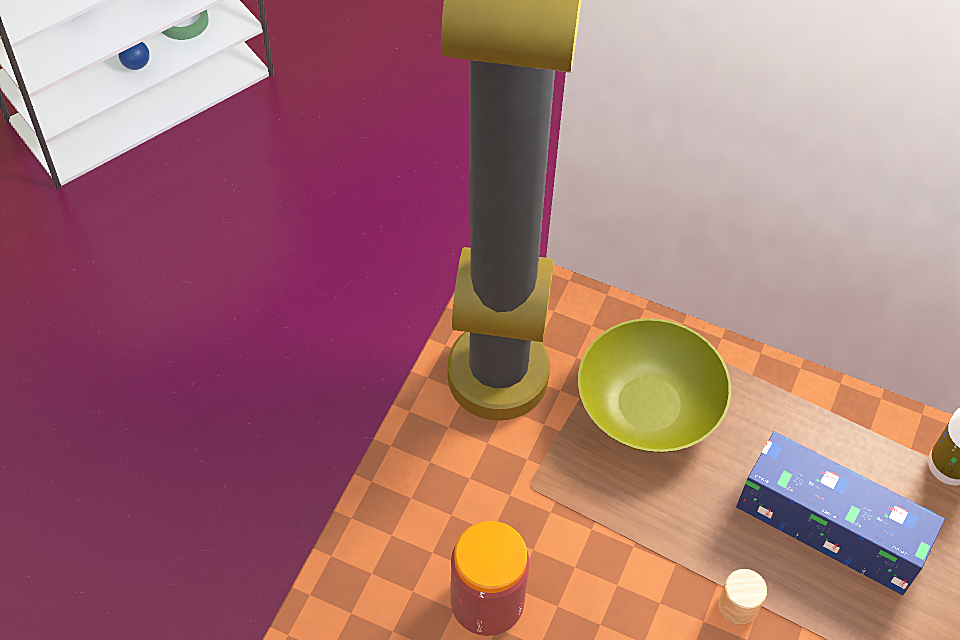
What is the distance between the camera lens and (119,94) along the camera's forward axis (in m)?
2.851

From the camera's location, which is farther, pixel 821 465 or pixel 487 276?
pixel 821 465

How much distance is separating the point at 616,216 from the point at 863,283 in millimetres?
372

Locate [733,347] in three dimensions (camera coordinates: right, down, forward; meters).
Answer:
(0.304, 0.033, 1.754)

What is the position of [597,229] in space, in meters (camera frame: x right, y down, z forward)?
(0.179, -0.138, 2.229)

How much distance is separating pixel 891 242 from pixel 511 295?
711 mm

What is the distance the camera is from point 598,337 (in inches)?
66.73

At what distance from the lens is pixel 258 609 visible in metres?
2.443

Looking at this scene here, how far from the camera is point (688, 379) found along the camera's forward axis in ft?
5.624

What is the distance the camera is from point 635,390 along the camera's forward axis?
171.2 cm

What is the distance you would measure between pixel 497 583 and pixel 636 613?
203 mm

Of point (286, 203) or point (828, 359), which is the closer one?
point (828, 359)

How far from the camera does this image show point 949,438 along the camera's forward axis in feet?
5.269

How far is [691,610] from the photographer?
1.574 meters

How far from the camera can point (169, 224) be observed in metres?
2.861

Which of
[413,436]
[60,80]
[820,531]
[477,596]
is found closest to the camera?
[477,596]

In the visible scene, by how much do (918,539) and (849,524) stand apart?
0.238ft

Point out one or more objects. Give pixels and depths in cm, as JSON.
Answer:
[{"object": "box", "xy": [840, 513], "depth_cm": 155.4}, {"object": "cylinder", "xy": [742, 596], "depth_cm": 153.1}]
